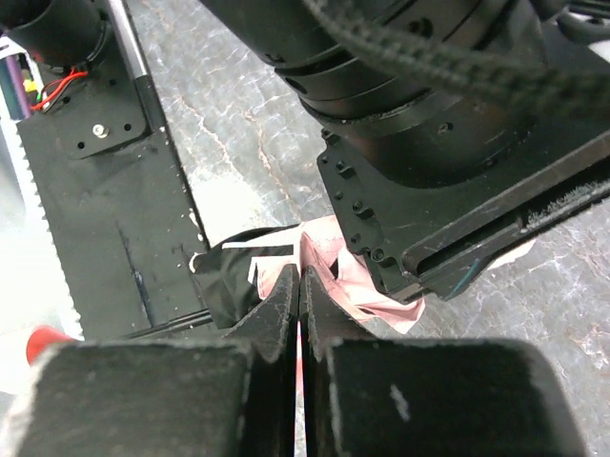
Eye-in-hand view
Checking: how far is the spot at [131, 36] from my camera right now (cm)? No need to be exact. Tell me briefly.
Answer: Around 31 centimetres.
Checking: how far is the spot at [211, 270] from my camera right now (cm)? No need to be exact. Tell me briefly.
Answer: Around 17 centimetres.
Checking: how far is the spot at [557, 288] from my camera right now (cm)? No need to be exact. Tell me briefly.
Answer: Around 28 centimetres.
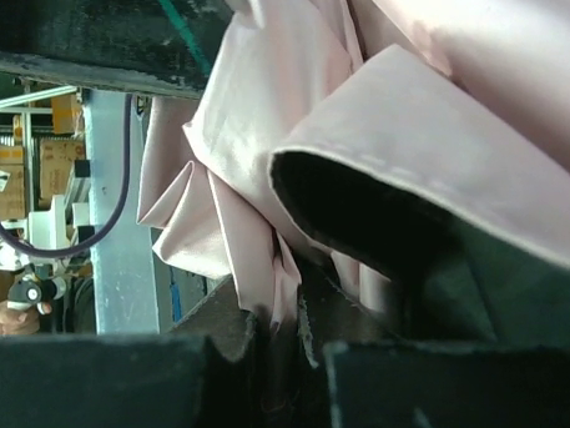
Checking: how far is the spot at [67, 418] from my camera right now (cm)? No need to be exact. Tell me briefly.
Answer: Around 3 centimetres.
Checking: how far is the spot at [336, 44] from my camera right now (cm)? No need to be exact. Tell me briefly.
Answer: Around 11 centimetres.
Checking: how far is the spot at [371, 298] from my camera right now (cm)? No need to be exact. Tell me briefly.
Answer: Around 10 centimetres.
